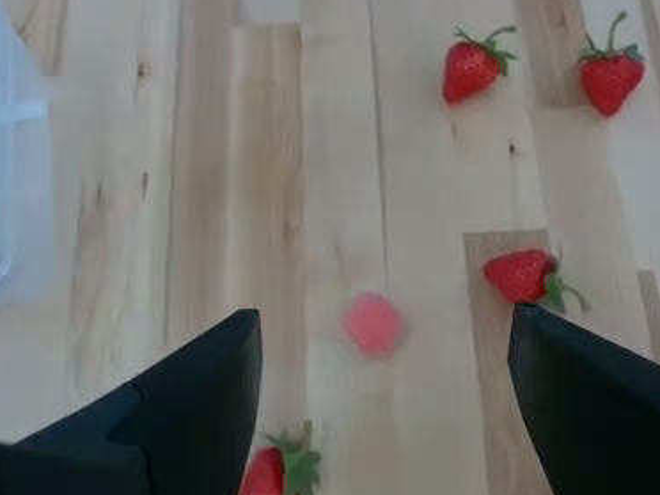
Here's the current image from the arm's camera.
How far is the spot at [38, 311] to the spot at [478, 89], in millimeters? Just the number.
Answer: 279
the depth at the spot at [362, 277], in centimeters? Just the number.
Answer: 31.4
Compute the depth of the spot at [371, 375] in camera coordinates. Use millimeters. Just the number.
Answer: 299
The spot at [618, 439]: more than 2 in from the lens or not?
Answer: yes
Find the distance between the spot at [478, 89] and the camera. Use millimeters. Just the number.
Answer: 331
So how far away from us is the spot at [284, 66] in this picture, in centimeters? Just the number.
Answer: 35.5
